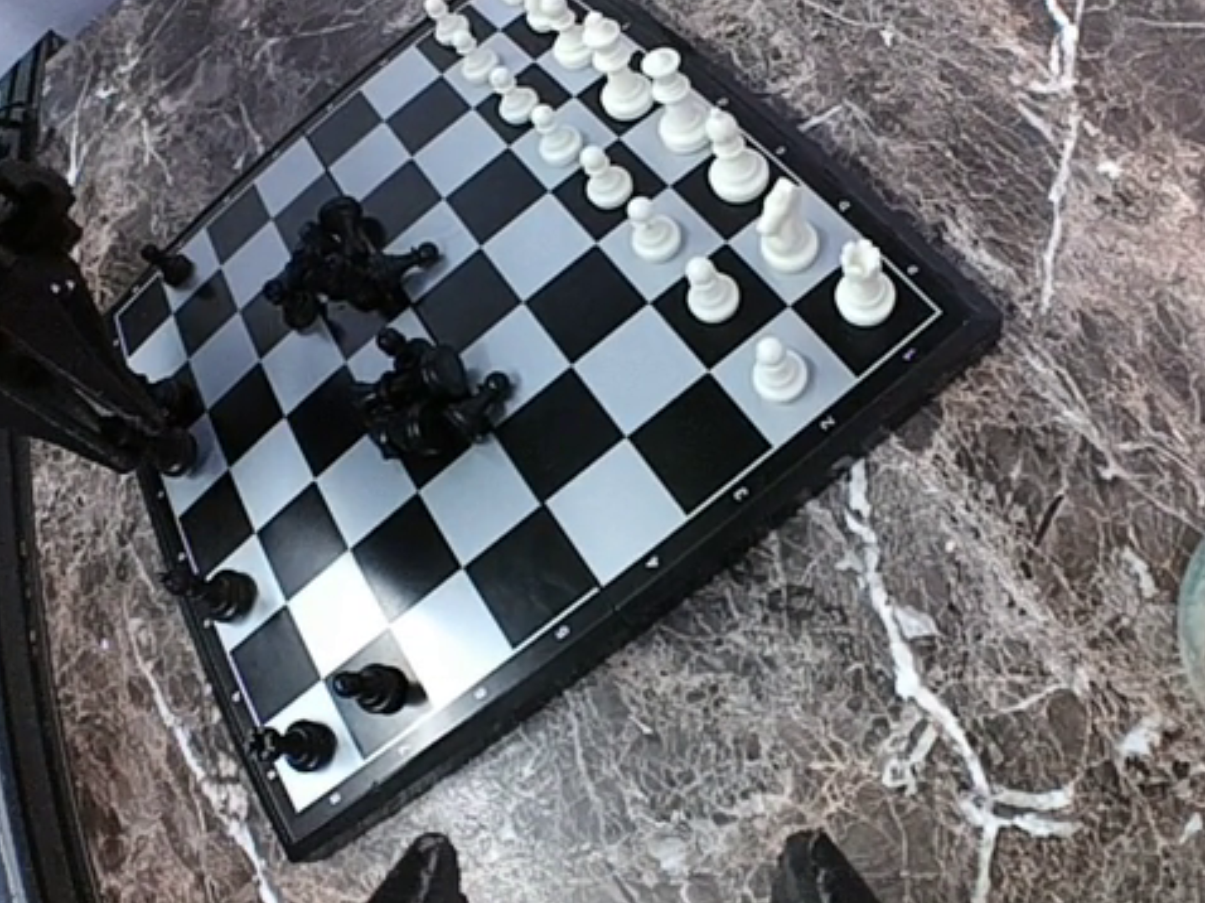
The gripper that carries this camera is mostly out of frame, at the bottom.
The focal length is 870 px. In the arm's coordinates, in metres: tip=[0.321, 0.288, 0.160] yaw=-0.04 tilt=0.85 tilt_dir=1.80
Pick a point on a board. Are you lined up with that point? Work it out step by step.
Board: at (666, 561)
Where the gripper would land if lowered straight down: (777, 801)
Offset right in the picture: about -0.027 m
Offset up in the picture: about 0.069 m
Picture right, in the arm's axes = (cos(yaw), sin(yaw)) = (cos(-0.04), sin(-0.04)) = (0.999, -0.040)
Picture up, in the arm's axes = (-sin(yaw), cos(yaw)) = (0.040, 0.999)
Move = offset right * picture right + offset up * picture up = -0.027 * (0.999, -0.040) + 0.069 * (0.040, 0.999) = (-0.024, 0.070) m
Target = tip + move = (0.321, 0.288) + (-0.024, 0.070) = (0.297, 0.358) m
Length of the move = sqrt((-0.024)^2 + 0.070^2) = 0.074 m
Lined up (within 0.02 m)? 0.074 >= 0.02, so no
